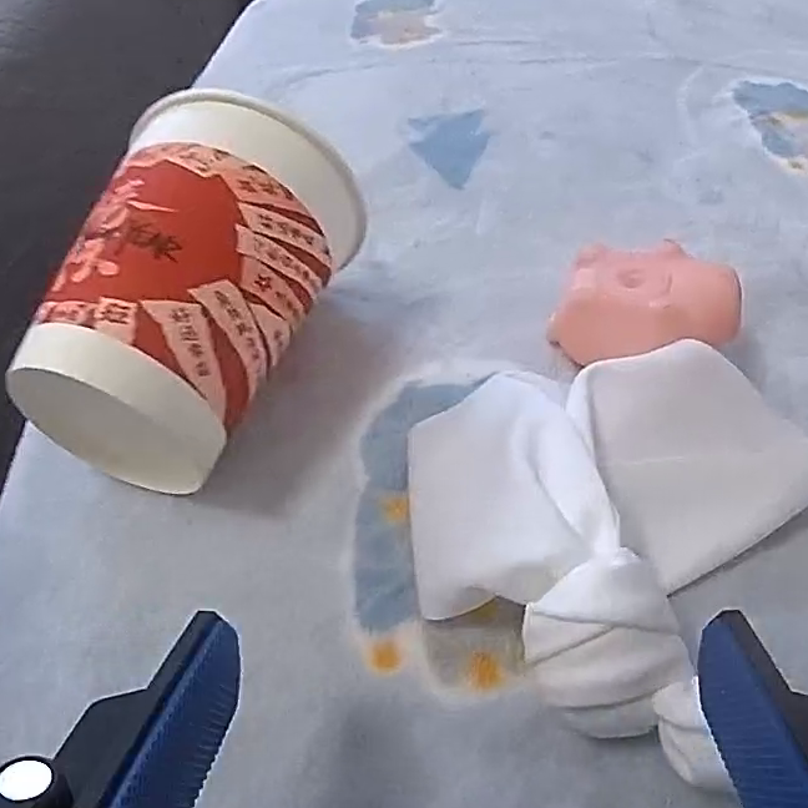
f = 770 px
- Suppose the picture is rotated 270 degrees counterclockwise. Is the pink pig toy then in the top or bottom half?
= bottom
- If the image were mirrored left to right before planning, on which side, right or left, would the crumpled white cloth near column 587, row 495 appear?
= left
